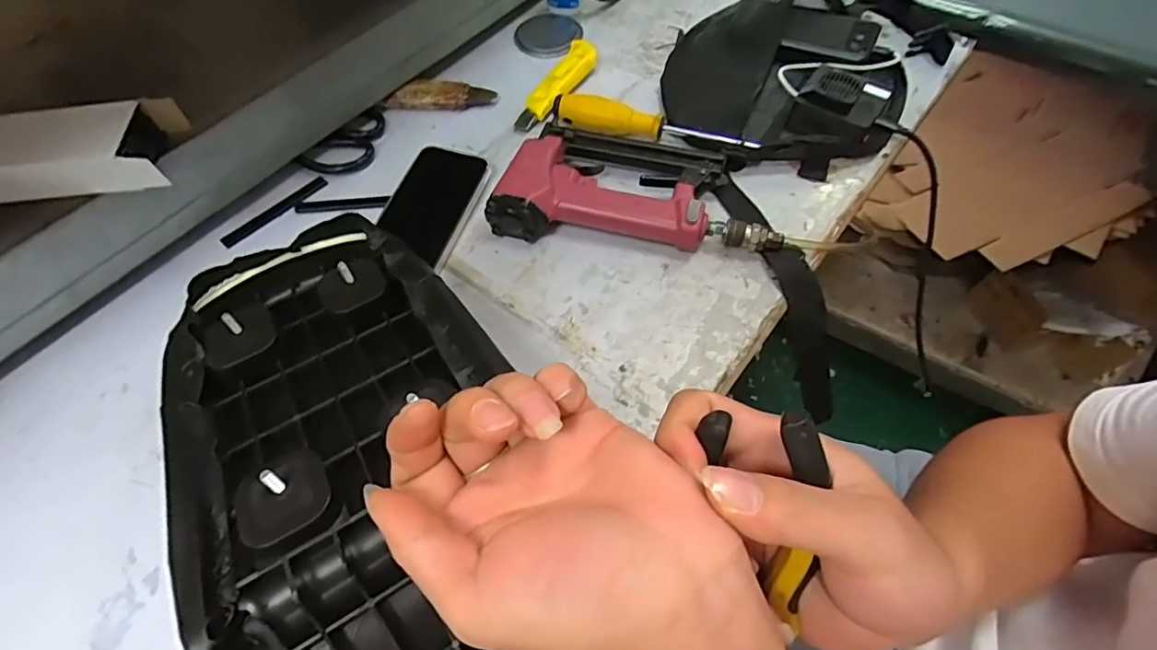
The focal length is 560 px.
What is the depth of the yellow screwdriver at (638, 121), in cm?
55.9
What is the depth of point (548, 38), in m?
0.663
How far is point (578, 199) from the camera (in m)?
0.493
